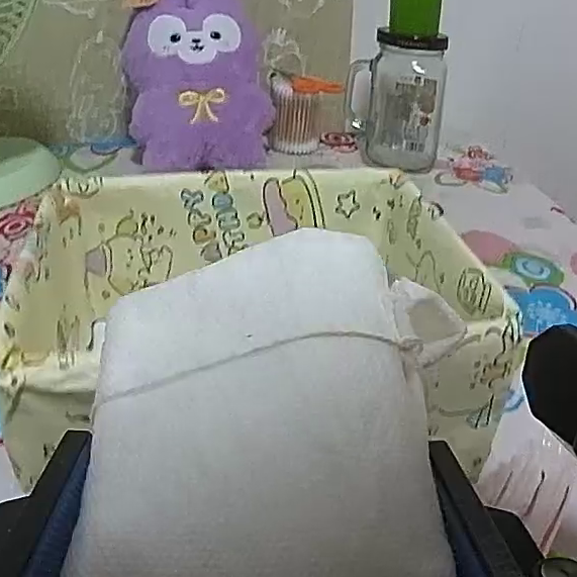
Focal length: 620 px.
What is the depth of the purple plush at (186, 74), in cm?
61.0
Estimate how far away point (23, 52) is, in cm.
62.6
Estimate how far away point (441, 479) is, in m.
0.099
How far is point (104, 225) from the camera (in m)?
0.330
